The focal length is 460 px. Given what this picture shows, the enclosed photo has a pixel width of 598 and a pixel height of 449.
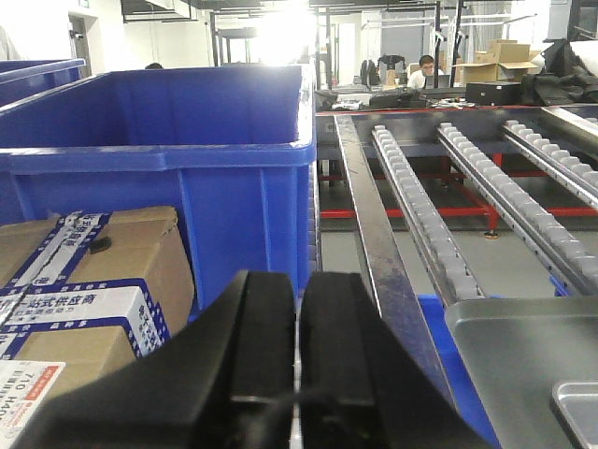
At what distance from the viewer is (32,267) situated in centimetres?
33.9

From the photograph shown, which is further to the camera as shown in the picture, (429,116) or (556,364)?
(429,116)

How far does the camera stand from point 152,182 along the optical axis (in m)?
0.384

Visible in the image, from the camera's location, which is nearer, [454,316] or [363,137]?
[454,316]

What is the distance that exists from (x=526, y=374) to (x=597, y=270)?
0.656ft

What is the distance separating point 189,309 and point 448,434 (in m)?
0.363

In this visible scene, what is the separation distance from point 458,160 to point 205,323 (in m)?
0.898

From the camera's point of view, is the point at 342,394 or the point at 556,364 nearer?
the point at 342,394

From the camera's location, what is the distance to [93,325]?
0.280 metres

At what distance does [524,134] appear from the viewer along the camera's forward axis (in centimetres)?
100.2

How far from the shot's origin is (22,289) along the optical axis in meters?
0.317

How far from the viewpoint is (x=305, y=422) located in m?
0.079

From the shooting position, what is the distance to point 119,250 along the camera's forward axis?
1.133ft

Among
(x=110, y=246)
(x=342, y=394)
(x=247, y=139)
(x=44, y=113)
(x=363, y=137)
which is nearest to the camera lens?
(x=342, y=394)

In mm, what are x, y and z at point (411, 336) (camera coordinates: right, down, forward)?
(99, 108, 375)

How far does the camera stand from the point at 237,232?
397mm

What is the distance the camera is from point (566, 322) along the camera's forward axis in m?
0.417

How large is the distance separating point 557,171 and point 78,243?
2.565ft

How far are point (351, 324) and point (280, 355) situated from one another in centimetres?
1.6

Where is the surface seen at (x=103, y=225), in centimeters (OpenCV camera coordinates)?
(-15.2, 1.9, 37.9)

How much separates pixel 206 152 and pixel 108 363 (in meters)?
0.166

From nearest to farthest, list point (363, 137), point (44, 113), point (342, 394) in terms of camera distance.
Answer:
point (342, 394) < point (44, 113) < point (363, 137)

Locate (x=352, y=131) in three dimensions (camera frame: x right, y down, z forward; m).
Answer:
(0.140, -0.158, 1.016)
